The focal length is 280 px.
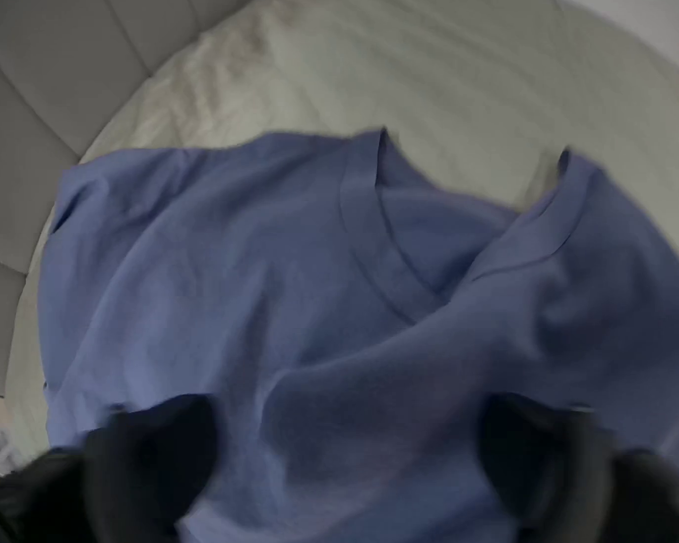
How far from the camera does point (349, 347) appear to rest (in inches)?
4.66

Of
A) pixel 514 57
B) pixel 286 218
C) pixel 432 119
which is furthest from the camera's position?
pixel 514 57

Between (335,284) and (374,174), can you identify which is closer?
(335,284)

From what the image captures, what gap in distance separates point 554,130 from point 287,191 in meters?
0.208

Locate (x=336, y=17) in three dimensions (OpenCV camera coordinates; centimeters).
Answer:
(-0.7, -32.6, 26.3)

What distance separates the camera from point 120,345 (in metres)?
0.134

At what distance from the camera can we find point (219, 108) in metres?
0.212

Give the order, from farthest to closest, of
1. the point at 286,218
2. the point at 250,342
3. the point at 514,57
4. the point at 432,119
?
1. the point at 514,57
2. the point at 432,119
3. the point at 286,218
4. the point at 250,342

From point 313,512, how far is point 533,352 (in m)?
0.115

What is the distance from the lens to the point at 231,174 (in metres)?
0.165

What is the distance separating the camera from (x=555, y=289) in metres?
0.106

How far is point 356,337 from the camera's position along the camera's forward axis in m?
0.119

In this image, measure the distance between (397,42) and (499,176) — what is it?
0.630ft

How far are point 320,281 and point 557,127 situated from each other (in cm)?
21.9

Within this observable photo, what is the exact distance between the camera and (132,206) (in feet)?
0.566

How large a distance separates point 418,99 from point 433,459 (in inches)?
8.93

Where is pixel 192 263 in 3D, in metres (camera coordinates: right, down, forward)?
(-0.083, -0.004, 0.145)

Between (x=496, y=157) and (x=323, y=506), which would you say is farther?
(x=496, y=157)

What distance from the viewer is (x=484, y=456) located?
0.246 feet

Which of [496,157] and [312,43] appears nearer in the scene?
[496,157]

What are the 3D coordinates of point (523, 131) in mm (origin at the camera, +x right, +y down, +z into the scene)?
(134, -103, 160)

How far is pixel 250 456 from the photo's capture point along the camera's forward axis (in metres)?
0.104

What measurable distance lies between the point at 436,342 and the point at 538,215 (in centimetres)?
9.0
